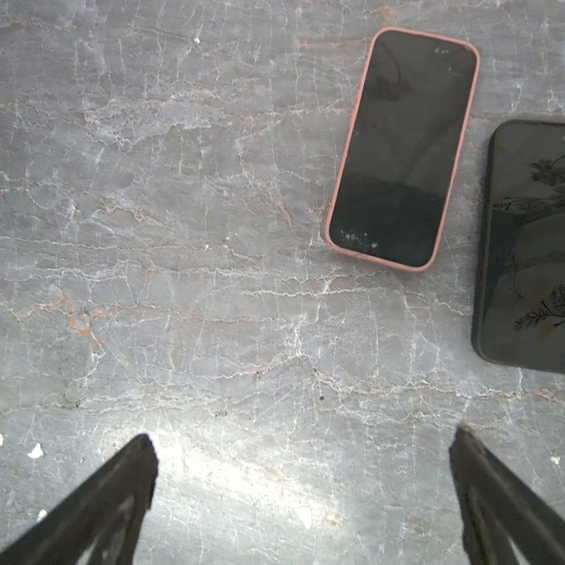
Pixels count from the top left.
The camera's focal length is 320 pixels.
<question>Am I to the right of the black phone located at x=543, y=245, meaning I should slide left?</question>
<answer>No</answer>
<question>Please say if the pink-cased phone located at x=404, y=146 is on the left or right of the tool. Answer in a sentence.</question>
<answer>To bring the tool in line with the pink-cased phone located at x=404, y=146, nudge it right.</answer>
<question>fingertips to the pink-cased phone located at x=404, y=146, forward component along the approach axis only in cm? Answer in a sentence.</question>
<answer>In the pointing direction, the distance still to close between the jaws and the pink-cased phone located at x=404, y=146 is 16.6 cm.</answer>
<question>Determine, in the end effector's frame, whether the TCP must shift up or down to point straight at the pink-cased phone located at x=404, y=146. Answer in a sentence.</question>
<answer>In the end effector's frame, pointing straight at the pink-cased phone located at x=404, y=146 requires the gripper to move up.</answer>
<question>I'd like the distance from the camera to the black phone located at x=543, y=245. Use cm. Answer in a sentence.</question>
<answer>The black phone located at x=543, y=245 appears at a camera distance of 20.4 cm.</answer>
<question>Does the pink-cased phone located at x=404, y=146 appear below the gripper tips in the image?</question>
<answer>No.</answer>
